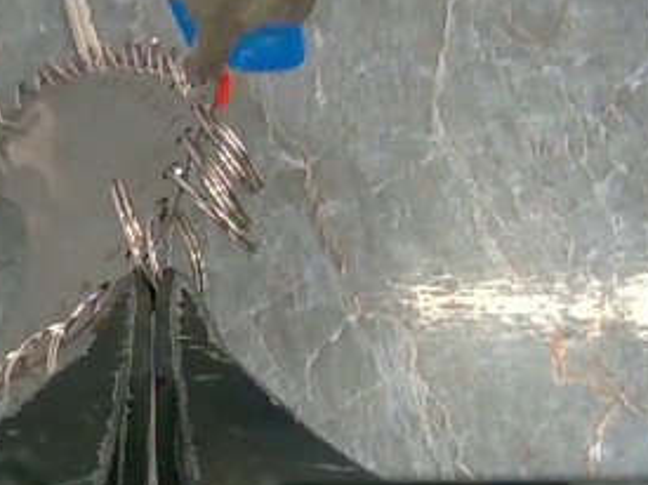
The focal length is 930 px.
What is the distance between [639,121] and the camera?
0.32m

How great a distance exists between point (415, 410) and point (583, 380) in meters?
0.05

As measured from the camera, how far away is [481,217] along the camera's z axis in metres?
0.30

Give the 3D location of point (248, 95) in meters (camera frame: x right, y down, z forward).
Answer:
(-0.026, -0.050, 0.310)

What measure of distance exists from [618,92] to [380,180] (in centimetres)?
8.3

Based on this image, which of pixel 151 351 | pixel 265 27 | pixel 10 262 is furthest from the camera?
pixel 10 262

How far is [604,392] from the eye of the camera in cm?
29.1

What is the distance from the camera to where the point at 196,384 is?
9.9 centimetres

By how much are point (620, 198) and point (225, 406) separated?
0.779 ft

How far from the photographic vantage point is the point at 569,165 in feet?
1.01

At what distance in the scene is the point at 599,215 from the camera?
305mm

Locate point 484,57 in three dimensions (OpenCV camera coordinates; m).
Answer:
(0.052, -0.062, 0.318)

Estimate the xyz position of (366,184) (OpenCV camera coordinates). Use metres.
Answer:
(0.013, -0.019, 0.304)

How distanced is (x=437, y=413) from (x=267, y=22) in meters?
0.18

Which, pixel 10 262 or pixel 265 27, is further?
pixel 10 262

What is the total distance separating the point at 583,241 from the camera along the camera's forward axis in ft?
0.99

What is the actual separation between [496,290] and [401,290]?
0.093ft

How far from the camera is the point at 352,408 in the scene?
28.5cm

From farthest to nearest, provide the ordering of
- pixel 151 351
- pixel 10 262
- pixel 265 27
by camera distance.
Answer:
pixel 10 262 → pixel 265 27 → pixel 151 351

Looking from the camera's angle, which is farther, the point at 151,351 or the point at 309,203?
the point at 309,203

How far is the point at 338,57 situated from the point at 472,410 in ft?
0.40

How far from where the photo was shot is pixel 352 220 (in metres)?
0.30
